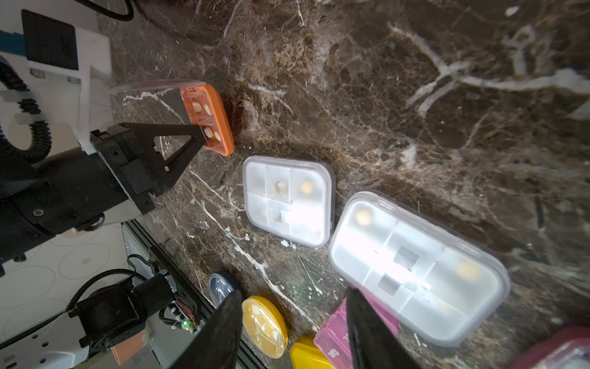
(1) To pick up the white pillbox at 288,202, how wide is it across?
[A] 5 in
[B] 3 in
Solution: [B] 3 in
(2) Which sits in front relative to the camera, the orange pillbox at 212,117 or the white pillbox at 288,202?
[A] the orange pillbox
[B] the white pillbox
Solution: [B] the white pillbox
